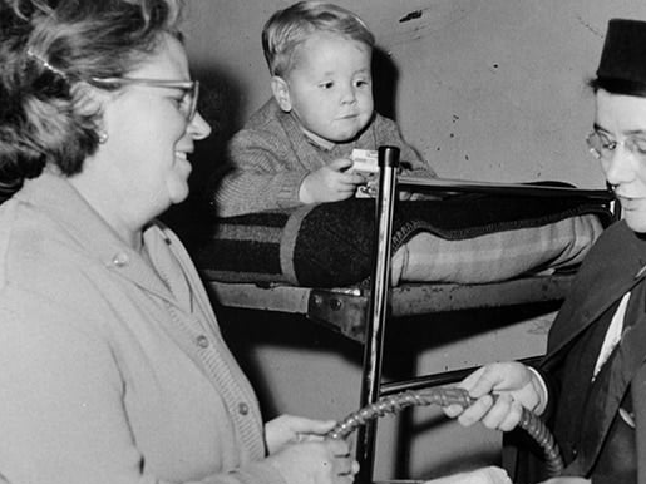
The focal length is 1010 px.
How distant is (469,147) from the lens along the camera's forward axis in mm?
2588

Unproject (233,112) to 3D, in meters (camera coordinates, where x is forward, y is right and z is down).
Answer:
(3.10, -0.27, -0.40)

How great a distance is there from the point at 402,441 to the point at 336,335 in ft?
1.21

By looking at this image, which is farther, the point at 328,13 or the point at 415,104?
the point at 415,104

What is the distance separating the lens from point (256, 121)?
91.4 inches

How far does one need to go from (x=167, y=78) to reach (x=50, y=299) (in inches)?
13.4

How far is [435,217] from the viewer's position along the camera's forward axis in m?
1.80

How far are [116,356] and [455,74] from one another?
1.58 metres

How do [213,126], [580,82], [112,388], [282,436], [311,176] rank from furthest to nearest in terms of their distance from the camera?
[213,126]
[580,82]
[311,176]
[282,436]
[112,388]

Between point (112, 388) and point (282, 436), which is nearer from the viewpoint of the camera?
point (112, 388)

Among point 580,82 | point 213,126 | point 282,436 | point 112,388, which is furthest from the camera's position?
point 213,126

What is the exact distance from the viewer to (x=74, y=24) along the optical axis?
130 cm

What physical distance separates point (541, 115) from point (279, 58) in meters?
0.67

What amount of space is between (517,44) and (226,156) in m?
0.80

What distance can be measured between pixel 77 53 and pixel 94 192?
19 centimetres

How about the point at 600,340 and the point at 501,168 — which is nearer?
the point at 600,340

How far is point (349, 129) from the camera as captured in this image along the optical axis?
223cm

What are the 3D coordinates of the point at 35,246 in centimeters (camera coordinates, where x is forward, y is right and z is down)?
(124, -34, 1)

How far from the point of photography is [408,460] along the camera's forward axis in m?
2.78

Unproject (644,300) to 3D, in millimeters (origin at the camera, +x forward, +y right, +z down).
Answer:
(1563, 506, 92)

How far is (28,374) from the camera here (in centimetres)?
116

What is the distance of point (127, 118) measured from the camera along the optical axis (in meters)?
1.33

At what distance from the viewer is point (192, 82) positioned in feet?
4.51
